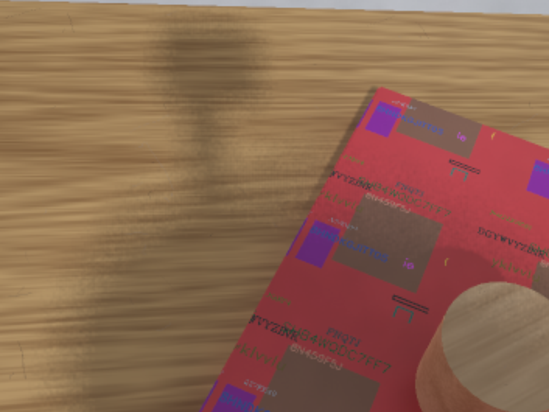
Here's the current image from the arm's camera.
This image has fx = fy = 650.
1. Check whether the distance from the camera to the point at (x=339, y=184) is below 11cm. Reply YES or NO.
NO.
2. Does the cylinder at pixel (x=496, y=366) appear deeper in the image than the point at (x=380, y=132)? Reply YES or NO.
NO.
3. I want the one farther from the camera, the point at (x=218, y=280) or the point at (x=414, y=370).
That's the point at (x=218, y=280).
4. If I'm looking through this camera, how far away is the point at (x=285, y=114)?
Its depth is about 29.6cm.
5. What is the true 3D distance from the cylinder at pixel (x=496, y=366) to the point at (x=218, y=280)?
Roughly 11.0cm.
